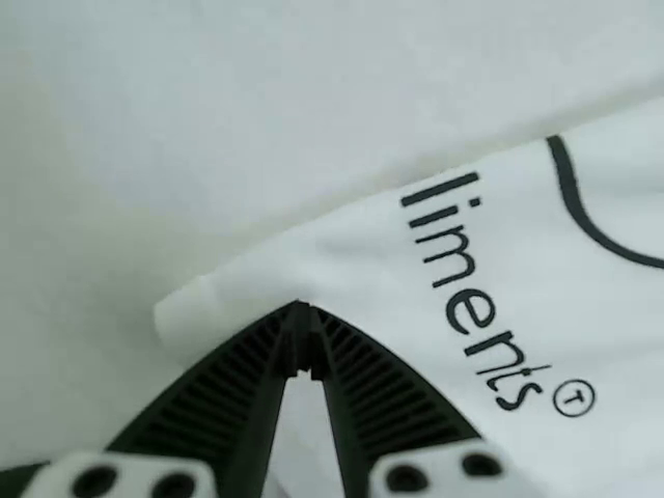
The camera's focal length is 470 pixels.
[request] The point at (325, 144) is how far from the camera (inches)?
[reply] 4.8
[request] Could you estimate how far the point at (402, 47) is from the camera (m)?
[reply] 0.113
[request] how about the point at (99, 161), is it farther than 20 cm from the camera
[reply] No.
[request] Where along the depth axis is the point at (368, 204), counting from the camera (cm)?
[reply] 12.5
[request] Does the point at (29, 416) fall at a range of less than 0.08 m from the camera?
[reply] No.
